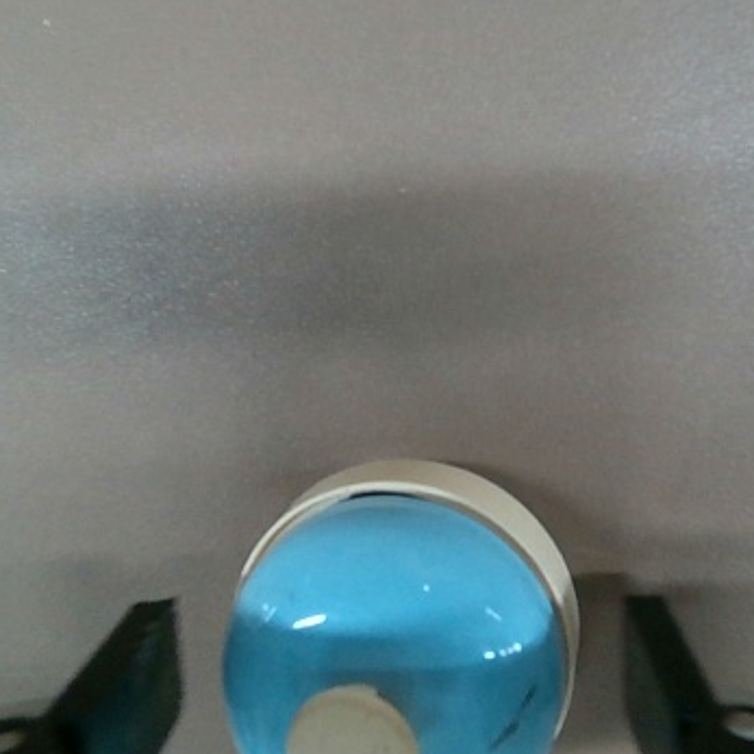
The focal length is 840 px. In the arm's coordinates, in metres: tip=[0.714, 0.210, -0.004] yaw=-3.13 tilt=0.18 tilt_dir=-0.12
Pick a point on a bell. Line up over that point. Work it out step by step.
Bell: at (400, 659)
Where the gripper would land: (399, 620)
Gap right in the picture ≈ 0.009 m
Gap up in the picture ≈ 0.011 m (as if seen from straight overhead; perspective puts the point's pixel below the landing spot)
Picture right, in the arm's axes = (cos(yaw), sin(yaw)) = (cos(-3.13), sin(-3.13)) = (-1.000, -0.012)
Picture up, in the arm's axes = (-sin(yaw), cos(yaw)) = (0.012, -1.000)
Move = gap right · picture right + gap up · picture up = 0.009 · (-1.000, -0.012) + 0.011 · (0.012, -1.000) = (-0.009, -0.011) m
Target = tip + move = (0.714, 0.210) + (-0.009, -0.011) = (0.705, 0.199) m
Distance to move = √((-0.009)² + (-0.011)²) = 0.014 m
Lined up already (within 0.02 m)? 0.014 < 0.02, so yes
